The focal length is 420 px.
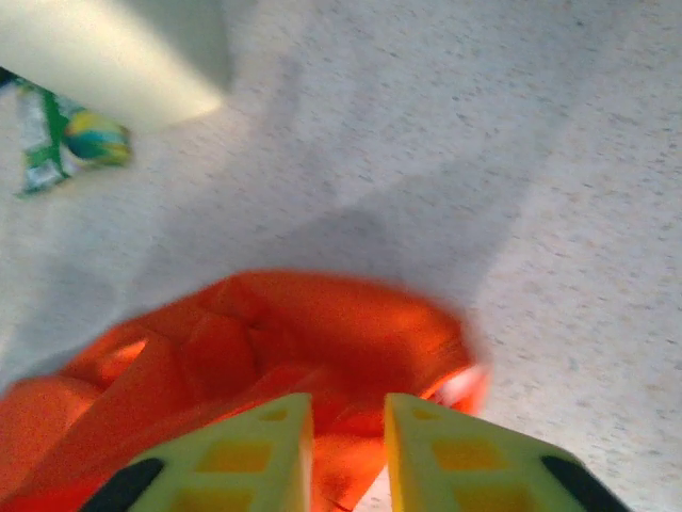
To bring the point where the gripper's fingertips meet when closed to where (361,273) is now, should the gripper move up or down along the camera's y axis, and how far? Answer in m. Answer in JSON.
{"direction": "up", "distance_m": 0.024}

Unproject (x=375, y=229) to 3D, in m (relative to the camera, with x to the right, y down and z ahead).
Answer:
(0.026, -0.024, 0.324)

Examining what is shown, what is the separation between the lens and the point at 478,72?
316 millimetres

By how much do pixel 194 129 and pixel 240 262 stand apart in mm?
140

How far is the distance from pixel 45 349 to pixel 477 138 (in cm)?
44.7

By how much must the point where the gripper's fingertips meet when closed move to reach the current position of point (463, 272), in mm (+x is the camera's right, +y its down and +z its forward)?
(85, -26, 206)

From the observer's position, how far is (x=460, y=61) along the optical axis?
32.2 centimetres

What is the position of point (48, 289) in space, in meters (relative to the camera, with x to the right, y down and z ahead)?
(-0.299, 0.030, 0.420)

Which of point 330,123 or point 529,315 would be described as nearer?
point 529,315

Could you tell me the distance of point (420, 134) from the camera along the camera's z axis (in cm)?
32.3

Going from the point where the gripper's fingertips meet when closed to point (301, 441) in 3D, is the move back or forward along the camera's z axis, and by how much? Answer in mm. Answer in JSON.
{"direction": "back", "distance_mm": 18}

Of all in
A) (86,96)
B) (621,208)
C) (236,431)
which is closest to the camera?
(236,431)

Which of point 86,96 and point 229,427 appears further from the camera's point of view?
point 86,96

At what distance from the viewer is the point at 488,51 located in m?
0.32

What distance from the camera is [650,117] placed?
0.28m

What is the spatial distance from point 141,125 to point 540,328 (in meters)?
0.38

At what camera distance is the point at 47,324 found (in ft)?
1.36

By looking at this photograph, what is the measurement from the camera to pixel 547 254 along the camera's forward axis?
0.28m

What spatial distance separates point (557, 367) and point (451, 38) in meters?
0.26

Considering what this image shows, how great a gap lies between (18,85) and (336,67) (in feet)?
1.20

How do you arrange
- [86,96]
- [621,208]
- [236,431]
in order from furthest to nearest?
1. [86,96]
2. [621,208]
3. [236,431]

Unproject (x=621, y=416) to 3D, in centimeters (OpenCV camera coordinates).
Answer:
(17.4, 9.8, 25.8)

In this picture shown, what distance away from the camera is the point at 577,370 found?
0.882ft

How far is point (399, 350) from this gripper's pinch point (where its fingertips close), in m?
0.17

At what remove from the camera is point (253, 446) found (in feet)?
0.23

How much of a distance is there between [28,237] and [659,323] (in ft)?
1.86

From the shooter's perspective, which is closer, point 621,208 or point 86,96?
point 621,208
